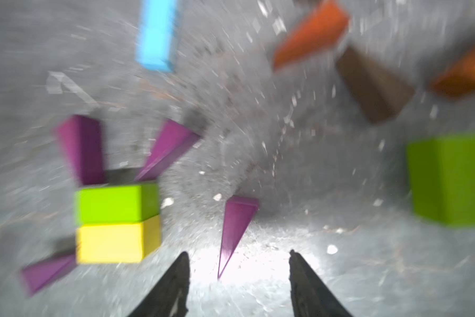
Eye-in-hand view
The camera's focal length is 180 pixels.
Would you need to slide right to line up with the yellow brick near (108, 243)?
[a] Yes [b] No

[b]

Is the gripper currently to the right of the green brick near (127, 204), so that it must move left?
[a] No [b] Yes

[b]

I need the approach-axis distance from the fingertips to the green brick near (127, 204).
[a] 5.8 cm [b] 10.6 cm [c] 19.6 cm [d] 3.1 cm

[a]

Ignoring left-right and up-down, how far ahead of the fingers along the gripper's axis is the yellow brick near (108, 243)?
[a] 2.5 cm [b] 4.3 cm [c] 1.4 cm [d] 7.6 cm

[b]

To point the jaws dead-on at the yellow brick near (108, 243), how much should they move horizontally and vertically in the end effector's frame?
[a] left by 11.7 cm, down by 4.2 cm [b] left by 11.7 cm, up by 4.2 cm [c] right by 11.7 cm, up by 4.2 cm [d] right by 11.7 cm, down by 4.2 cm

[a]

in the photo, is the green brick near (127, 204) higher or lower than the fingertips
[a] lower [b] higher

[b]

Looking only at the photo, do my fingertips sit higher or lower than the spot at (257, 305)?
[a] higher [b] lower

[a]

